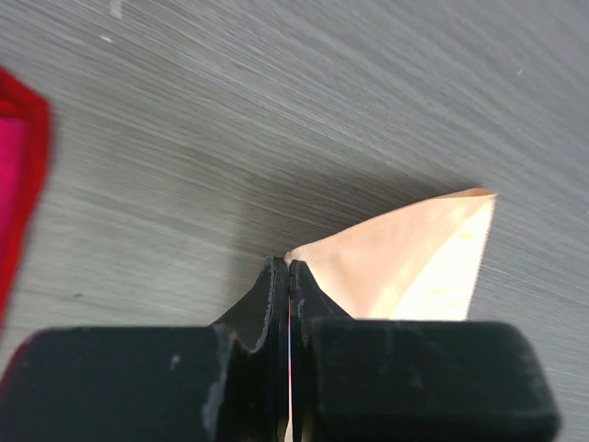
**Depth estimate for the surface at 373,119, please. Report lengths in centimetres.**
Approximately 25.8 centimetres.

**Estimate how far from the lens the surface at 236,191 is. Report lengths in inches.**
Approximately 9.5 inches.

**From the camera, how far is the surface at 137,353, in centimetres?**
Approximately 3.2 centimetres.

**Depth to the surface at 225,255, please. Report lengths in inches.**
Approximately 9.8 inches.

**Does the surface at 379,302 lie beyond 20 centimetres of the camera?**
Yes.

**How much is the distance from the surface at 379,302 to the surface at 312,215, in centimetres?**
Approximately 9.0 centimetres.

